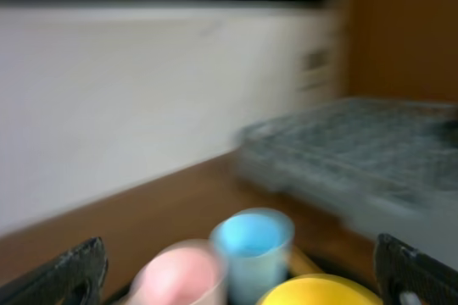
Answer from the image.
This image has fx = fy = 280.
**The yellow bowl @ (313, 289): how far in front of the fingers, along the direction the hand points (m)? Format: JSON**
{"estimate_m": 0.118}

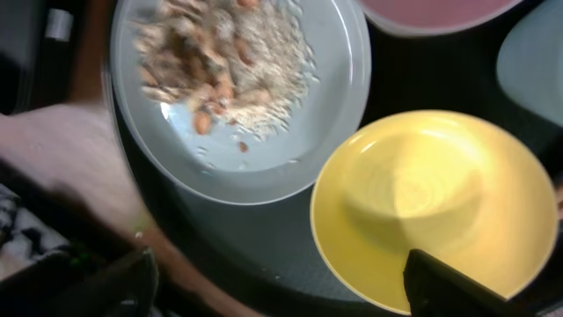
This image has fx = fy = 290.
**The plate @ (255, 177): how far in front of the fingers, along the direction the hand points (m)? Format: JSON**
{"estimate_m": 0.131}

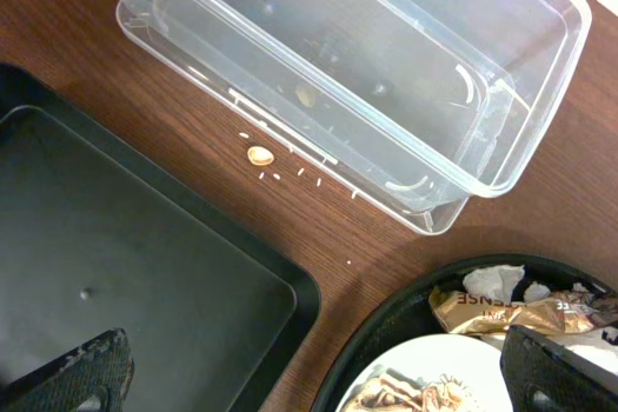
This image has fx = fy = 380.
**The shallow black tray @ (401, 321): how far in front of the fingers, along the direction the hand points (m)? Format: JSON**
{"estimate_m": 0.161}

